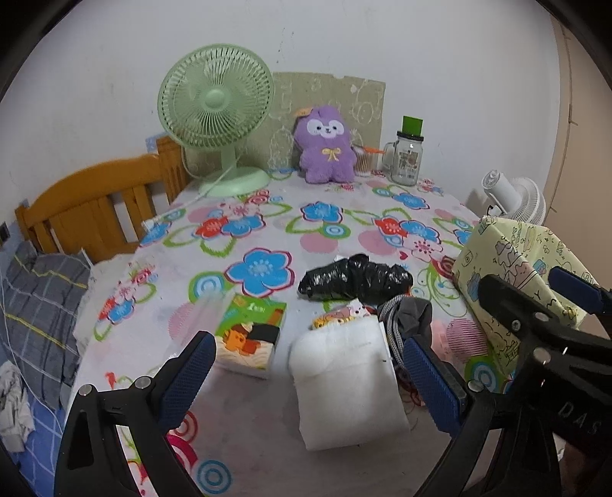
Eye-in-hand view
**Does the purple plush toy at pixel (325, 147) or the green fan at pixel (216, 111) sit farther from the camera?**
the purple plush toy

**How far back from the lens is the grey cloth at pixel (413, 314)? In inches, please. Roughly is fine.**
about 7in

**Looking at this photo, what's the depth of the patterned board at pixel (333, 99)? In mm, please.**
about 522mm

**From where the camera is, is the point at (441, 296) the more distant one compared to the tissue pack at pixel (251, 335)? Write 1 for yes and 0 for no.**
1

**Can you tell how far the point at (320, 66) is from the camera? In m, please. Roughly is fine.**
about 0.45m

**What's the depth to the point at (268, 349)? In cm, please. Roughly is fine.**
about 18cm

